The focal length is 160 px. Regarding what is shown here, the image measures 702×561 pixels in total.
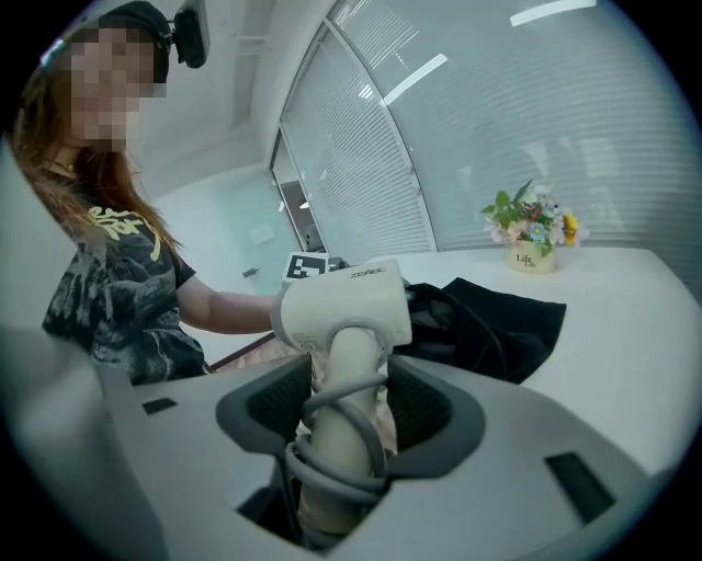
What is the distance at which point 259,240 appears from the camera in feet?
6.810

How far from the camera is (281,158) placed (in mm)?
1734

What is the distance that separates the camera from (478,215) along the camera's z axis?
49.0 cm

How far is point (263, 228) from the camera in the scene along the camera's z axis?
2102 millimetres

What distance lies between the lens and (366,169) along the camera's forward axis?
31.26 inches

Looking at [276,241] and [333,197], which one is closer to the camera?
[333,197]

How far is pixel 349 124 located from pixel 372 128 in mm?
188

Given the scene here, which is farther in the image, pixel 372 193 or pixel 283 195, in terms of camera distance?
pixel 283 195

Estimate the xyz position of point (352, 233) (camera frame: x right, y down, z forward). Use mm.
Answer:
(5, -314, 1166)

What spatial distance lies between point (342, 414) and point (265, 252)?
7.896ft

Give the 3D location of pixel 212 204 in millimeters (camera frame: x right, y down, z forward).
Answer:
(-1870, -984, 1728)

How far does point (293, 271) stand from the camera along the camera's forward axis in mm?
217

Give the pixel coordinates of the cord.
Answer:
[370,437]

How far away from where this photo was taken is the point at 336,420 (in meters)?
0.068

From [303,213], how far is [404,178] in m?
1.909

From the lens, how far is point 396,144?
1.942ft

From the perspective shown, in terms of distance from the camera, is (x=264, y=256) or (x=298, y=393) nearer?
(x=298, y=393)

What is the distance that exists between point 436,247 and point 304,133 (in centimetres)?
133.5
